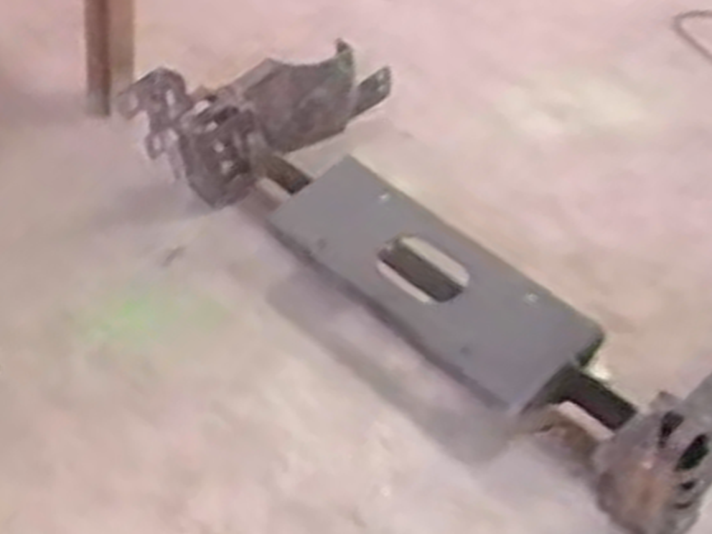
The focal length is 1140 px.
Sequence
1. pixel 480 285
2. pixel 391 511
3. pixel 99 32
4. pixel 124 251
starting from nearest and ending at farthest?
pixel 391 511 < pixel 480 285 < pixel 124 251 < pixel 99 32

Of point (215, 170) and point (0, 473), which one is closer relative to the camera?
point (0, 473)

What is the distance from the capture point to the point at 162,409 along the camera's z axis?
4.646 ft

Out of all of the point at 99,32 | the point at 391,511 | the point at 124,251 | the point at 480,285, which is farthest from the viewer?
the point at 99,32

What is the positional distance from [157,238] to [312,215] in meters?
0.239

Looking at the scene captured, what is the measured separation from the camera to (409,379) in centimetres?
149.0

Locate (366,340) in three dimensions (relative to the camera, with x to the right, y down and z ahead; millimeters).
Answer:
(14, 97, 1514)

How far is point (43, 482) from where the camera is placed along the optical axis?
131.6cm

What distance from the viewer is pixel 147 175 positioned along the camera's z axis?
5.678 feet

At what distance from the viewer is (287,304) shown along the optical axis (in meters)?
1.557

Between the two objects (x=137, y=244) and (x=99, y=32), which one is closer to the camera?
(x=137, y=244)

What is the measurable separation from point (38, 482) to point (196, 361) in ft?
0.861

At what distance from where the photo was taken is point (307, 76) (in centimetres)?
185.9

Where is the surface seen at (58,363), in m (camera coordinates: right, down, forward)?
(-0.381, 0.123, 1.449)

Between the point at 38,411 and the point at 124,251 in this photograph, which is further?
the point at 124,251

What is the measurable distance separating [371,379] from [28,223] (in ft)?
1.838

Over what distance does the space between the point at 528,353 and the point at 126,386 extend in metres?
0.504

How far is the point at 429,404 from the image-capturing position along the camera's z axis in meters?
1.487

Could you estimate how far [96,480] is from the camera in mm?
1331

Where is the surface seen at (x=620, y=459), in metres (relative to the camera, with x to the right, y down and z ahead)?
(0.251, 0.182, 1.101)

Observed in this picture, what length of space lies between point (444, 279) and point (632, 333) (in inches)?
9.65

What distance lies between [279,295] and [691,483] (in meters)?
0.605

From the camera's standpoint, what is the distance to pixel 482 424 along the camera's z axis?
1463mm
